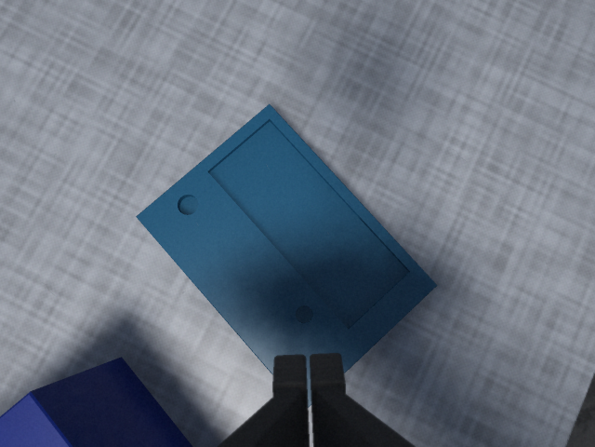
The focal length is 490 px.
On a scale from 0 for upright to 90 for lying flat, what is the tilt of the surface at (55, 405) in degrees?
~0°
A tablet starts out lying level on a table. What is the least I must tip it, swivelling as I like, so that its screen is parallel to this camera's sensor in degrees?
~8°
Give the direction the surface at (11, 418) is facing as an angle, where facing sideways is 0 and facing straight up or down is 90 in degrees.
~90°
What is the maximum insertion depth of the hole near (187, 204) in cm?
~0.7 centimeters
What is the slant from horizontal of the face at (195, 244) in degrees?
~0°
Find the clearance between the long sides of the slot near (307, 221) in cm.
~5.3 centimeters
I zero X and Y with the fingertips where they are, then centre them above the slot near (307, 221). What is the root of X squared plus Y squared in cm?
~7.7 centimeters
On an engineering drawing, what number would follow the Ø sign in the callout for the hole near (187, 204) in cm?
~1.3 centimeters
